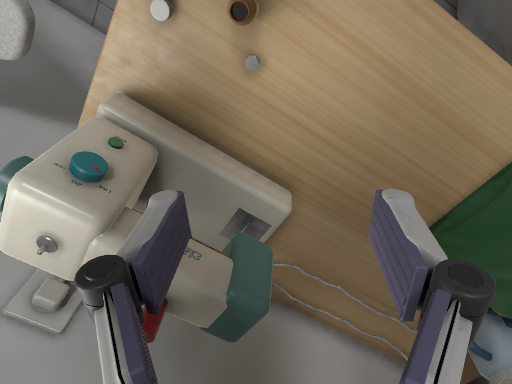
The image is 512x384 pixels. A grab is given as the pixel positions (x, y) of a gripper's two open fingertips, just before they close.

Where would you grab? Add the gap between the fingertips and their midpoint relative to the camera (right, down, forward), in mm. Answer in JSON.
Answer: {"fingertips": [[239, 55], [265, 68]], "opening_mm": 42, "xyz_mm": [-5, -189, 482]}

